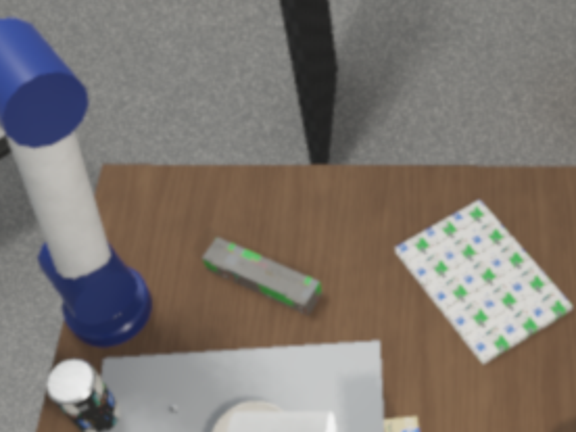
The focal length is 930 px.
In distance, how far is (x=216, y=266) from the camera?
4.665ft

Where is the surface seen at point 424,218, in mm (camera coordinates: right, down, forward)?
(216, 3, 1456)

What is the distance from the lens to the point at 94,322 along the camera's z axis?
1.340m

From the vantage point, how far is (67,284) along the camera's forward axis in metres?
1.297

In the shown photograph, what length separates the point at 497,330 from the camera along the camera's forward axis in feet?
4.310

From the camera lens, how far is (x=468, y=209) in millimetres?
1440

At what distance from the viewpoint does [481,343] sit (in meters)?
1.306

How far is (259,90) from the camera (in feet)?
9.684

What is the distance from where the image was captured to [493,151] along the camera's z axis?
2696 mm

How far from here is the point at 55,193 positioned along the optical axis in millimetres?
1159
